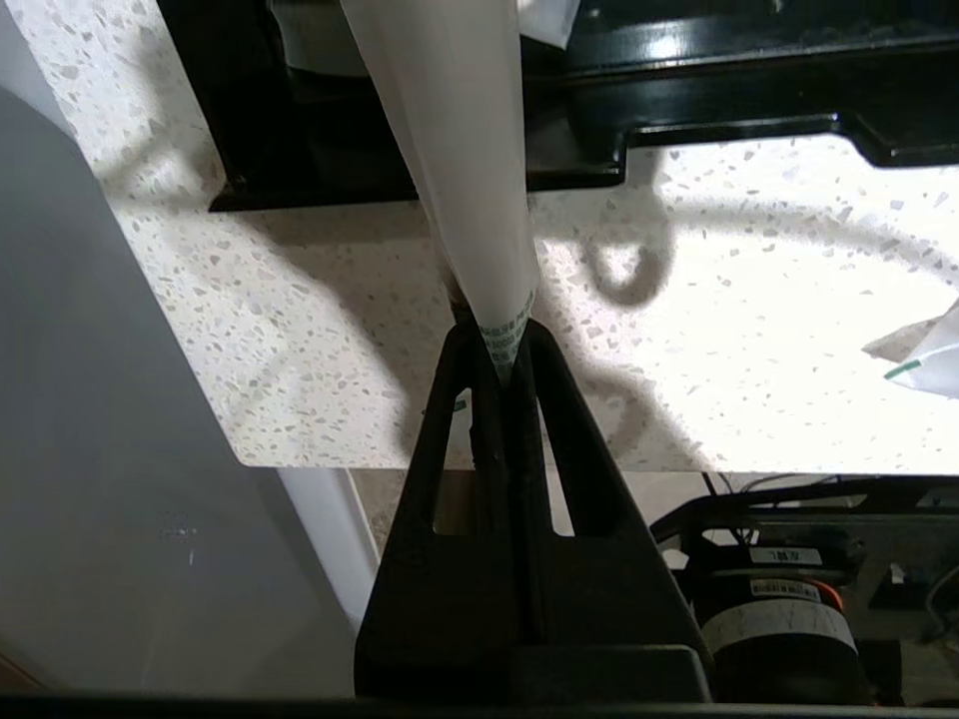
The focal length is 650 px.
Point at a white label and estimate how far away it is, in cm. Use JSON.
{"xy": [765, 555], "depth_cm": 39.9}
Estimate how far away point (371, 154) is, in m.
0.142
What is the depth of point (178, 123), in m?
0.180
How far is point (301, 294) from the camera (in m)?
0.217
